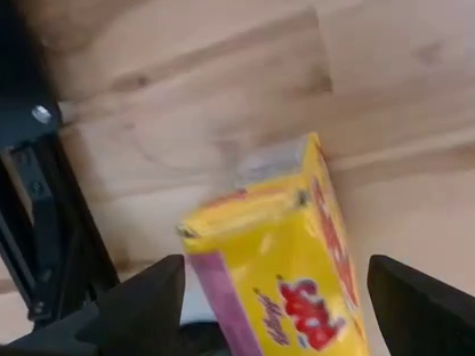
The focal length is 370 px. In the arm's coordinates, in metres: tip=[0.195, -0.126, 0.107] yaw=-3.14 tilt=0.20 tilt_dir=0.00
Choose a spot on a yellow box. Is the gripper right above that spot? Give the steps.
Yellow box: pixel (264, 240)
Where the gripper would land: (282, 272)
Gap right in the picture: about -0.005 m
Gap up in the picture: about 0.010 m
Picture right, in the arm's axes = (cos(yaw), sin(yaw)) = (cos(-3.14), sin(-3.14)) = (-1.000, -0.002)
Picture up, in the arm's axes = (-sin(yaw), cos(yaw)) = (0.002, -1.000)
Move = gap right * picture right + gap up * picture up = -0.005 * (-1.000, -0.002) + 0.010 * (0.002, -1.000) = (0.005, -0.010) m
New position = tip + move = (0.195, -0.126) + (0.005, -0.010) = (0.200, -0.136) m
Length of the move = sqrt(0.005^2 + (-0.010)^2) = 0.011 m
Lined up (within 0.02 m)? 0.011 < 0.02, so yes
